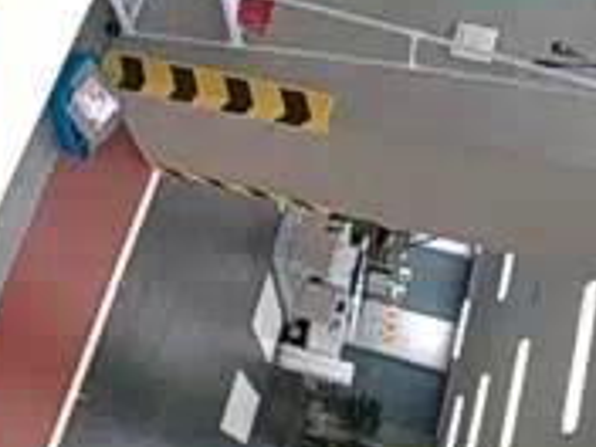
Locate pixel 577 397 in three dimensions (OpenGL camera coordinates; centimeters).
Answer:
(218.0, -138.1, -626.4)

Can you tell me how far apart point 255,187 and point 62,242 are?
81.8 cm

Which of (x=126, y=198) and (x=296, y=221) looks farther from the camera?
(x=296, y=221)

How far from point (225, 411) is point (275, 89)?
4743mm

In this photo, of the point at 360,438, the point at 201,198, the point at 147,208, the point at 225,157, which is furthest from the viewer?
the point at 360,438

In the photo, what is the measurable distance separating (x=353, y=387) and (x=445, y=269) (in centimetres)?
292.1

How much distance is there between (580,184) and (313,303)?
6762 millimetres

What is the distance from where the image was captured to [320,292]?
8.903 m

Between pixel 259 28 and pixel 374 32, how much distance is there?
0.398 metres

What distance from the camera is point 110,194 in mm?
2882

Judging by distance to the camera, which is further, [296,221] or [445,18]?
[296,221]

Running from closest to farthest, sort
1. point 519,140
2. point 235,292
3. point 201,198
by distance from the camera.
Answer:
point 519,140, point 201,198, point 235,292

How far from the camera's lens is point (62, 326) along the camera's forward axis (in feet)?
9.022

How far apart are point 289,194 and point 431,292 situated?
12328 mm

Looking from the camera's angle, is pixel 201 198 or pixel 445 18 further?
pixel 201 198

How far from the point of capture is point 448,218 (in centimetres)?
276.2

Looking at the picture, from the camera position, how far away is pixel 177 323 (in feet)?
14.280

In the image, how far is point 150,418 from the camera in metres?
4.247

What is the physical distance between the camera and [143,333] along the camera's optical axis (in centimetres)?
376.8

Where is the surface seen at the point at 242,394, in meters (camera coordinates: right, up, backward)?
(-0.559, -1.637, -7.110)

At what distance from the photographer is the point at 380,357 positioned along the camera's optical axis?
14.770 metres

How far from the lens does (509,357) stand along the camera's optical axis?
9647 mm

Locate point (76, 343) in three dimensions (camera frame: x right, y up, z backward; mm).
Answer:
(-907, -492, -2921)
